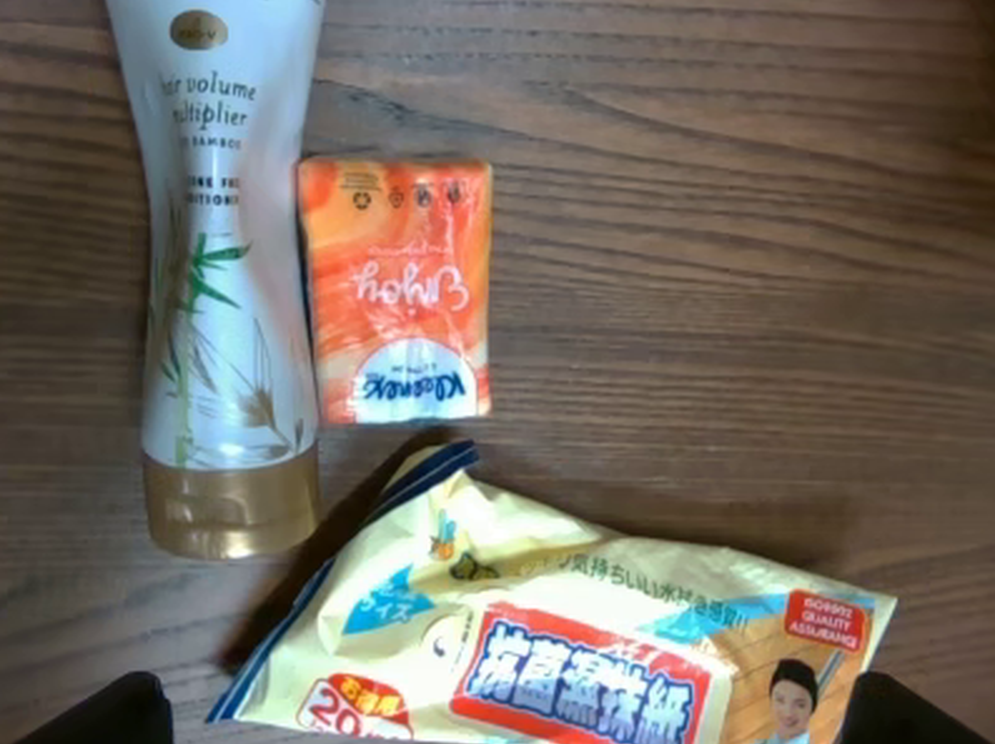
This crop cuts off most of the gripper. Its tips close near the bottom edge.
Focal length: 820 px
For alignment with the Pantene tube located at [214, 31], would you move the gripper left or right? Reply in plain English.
To reach the Pantene tube located at [214, 31], the hand has to go left.
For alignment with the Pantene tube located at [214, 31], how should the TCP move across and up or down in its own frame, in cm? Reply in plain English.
The alignment correction needed for the Pantene tube located at [214, 31] in the gripper's frame is 5.9cm left and 7.3cm up.
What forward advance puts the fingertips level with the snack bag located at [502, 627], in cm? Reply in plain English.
Moving straight along its axis, the tool tip reaches the level of the snack bag located at [502, 627] after 14.4cm.
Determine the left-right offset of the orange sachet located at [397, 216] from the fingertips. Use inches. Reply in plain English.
Seen from the wrist camera, the orange sachet located at [397, 216] is offset from the fingertips by 1.0in left.
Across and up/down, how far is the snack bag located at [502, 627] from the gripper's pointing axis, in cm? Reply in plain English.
To center the snack bag located at [502, 627] on the tool axis, the gripper moves 0.4cm right and 10.6cm down.
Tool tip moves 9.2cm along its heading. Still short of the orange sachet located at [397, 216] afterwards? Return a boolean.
true
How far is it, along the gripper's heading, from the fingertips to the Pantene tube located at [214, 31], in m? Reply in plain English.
The remaining forward travel before the fingers are even with the Pantene tube located at [214, 31] is 0.123m.
